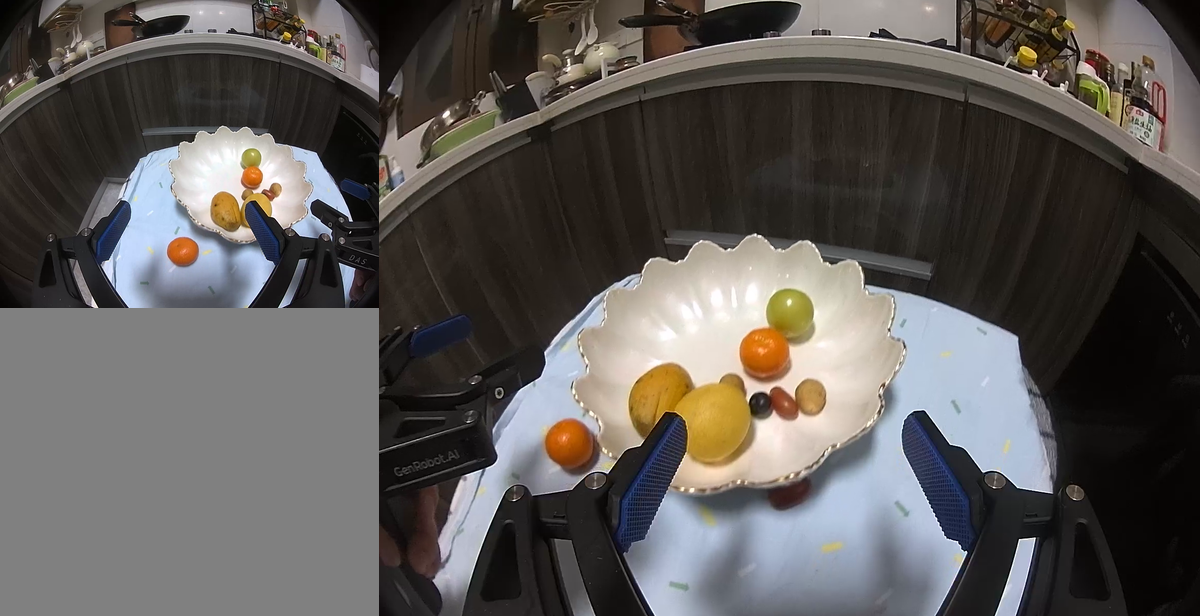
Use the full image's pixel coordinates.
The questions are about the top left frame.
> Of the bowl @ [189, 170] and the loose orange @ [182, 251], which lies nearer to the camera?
The loose orange.
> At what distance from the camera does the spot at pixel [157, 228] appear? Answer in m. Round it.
0.24 meters.
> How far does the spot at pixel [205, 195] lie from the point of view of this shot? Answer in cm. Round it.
28 centimeters.
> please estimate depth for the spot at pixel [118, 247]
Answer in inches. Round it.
8 inches.
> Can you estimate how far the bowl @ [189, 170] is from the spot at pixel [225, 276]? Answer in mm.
216 millimeters.
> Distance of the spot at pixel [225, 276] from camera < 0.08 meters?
No.
